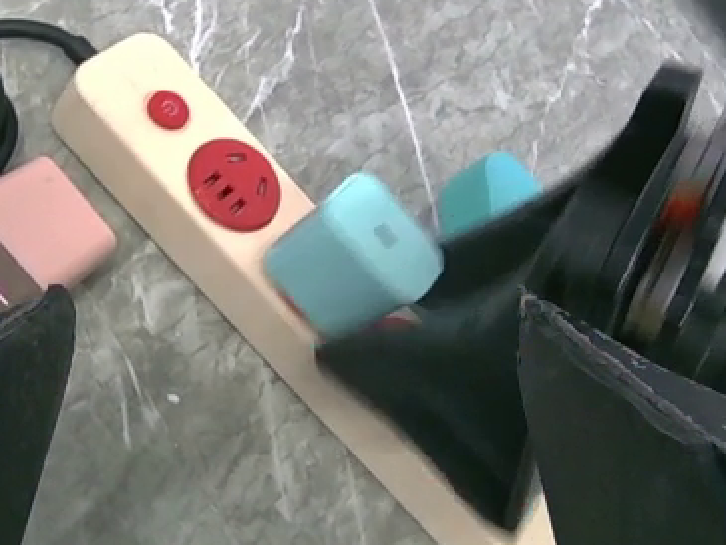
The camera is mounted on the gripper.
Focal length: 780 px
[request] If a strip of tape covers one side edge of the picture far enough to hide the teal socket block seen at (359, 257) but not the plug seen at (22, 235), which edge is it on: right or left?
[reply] Right
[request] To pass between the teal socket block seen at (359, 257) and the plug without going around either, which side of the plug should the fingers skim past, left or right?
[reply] Right
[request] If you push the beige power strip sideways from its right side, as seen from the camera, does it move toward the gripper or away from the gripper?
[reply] Away from the gripper
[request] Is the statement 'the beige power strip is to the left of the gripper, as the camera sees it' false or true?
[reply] True
